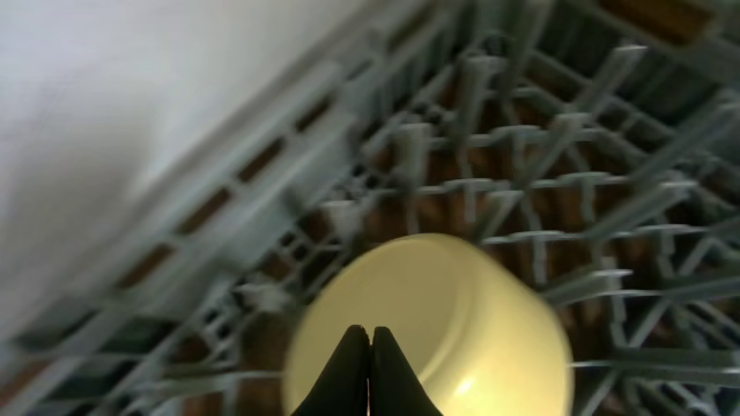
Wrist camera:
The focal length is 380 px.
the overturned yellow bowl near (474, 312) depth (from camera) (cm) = 14.7
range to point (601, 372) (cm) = 21.1
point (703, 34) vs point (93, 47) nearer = point (93, 47)
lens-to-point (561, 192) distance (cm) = 25.3
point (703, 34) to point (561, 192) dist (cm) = 11.3
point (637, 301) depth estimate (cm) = 22.5
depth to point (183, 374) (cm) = 22.5
